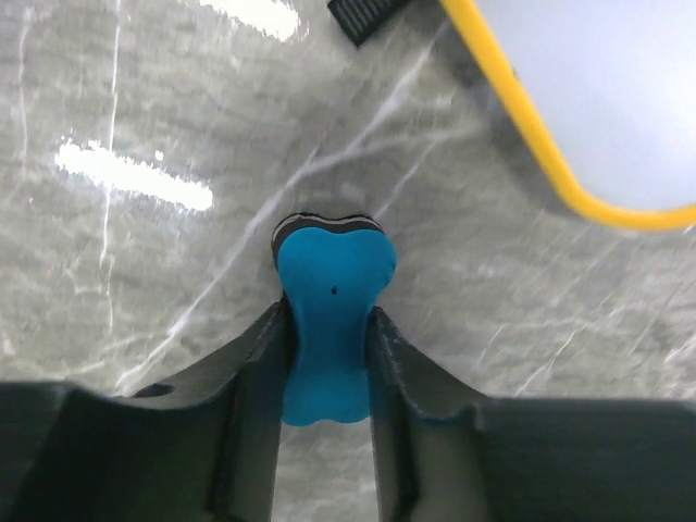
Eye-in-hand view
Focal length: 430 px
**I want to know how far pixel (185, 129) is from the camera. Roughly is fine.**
13 centimetres, roughly.

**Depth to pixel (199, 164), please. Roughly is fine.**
The camera is 13 centimetres from pixel (199, 164).

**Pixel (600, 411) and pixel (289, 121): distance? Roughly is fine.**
12 centimetres

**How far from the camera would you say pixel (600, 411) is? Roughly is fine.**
Looks like 3 centimetres.

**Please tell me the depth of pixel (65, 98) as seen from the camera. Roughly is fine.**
The depth is 12 centimetres.

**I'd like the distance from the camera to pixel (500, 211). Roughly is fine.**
Its depth is about 15 centimetres.

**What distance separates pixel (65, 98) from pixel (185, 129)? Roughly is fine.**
~3 centimetres

